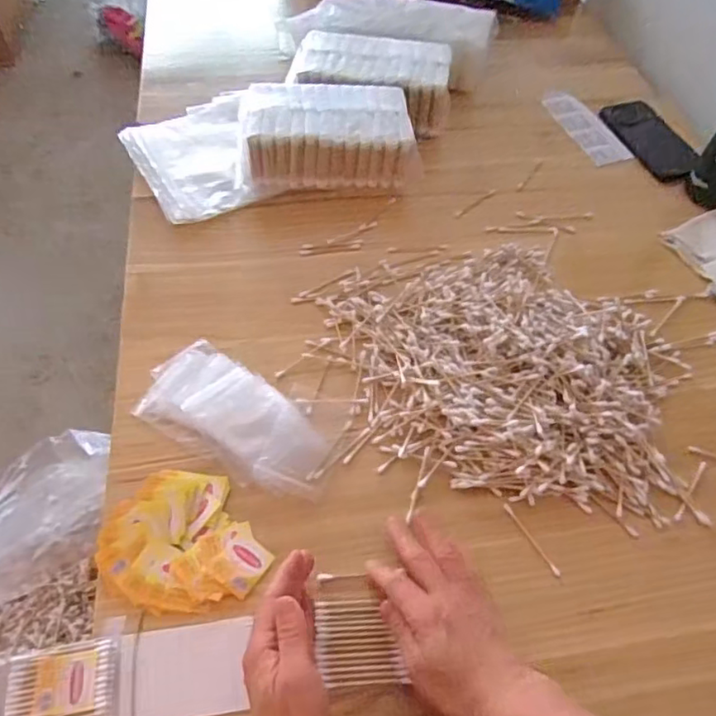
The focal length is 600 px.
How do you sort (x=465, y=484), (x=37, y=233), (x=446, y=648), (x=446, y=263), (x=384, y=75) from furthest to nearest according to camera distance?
(x=37, y=233), (x=384, y=75), (x=446, y=263), (x=465, y=484), (x=446, y=648)

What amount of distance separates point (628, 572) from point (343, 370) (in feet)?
0.97

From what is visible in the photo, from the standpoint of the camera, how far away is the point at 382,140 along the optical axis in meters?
0.67

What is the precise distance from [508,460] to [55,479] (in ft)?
2.19

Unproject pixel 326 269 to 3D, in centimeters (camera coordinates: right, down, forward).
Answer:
(-3.4, -9.8, 65.6)

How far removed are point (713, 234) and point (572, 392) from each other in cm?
28.6

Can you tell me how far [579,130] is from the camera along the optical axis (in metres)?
0.78

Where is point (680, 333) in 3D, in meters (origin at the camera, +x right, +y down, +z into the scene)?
(0.330, -0.025, 0.609)

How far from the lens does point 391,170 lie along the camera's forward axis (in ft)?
2.28

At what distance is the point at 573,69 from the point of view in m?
0.86

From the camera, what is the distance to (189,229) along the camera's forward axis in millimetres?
680

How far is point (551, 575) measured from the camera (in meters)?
0.48

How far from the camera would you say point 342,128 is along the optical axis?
0.68 meters

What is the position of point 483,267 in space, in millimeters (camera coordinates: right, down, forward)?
(133, -96, 633)

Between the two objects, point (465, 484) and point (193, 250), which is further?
point (193, 250)

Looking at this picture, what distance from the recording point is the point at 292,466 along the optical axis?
512 mm

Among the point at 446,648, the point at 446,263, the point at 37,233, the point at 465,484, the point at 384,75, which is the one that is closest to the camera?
the point at 446,648

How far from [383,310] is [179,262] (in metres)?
0.23

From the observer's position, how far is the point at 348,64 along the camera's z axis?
73.4 cm

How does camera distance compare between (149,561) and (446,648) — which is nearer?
(446,648)

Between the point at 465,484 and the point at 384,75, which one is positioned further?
the point at 384,75

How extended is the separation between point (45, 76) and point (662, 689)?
196.6 centimetres

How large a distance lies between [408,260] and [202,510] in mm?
340
